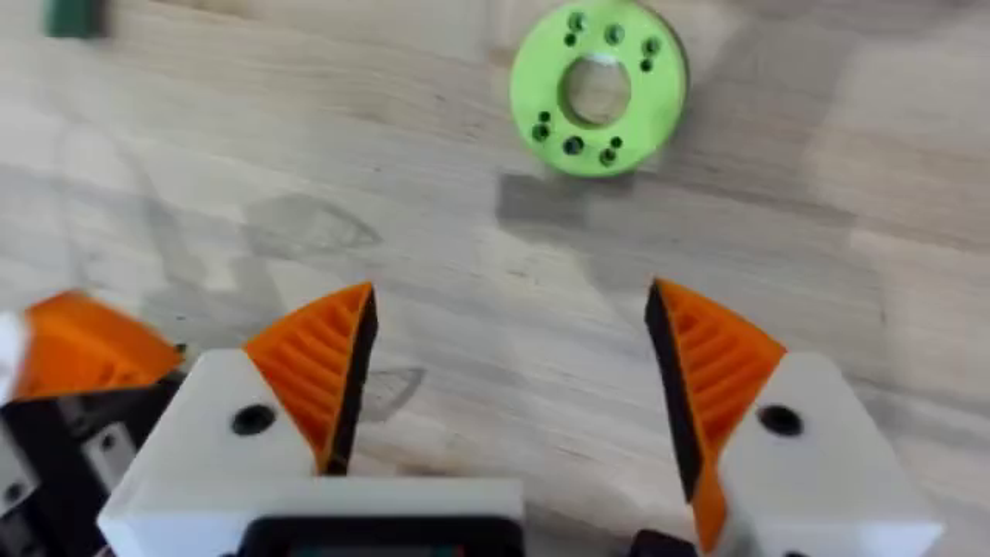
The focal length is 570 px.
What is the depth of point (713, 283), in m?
0.328
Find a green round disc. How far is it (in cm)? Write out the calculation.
Position in the image: (610, 31)
Edges: (511, 88), (687, 88)
Apparent size = 687 - 511 = 176 px
Physical size ≈ 9.0 cm
Depth = focal length × physical size / apparent size = 570 × 9.0 / 176 = 29.1 cm
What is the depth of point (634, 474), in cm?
39.0
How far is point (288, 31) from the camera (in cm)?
34.8
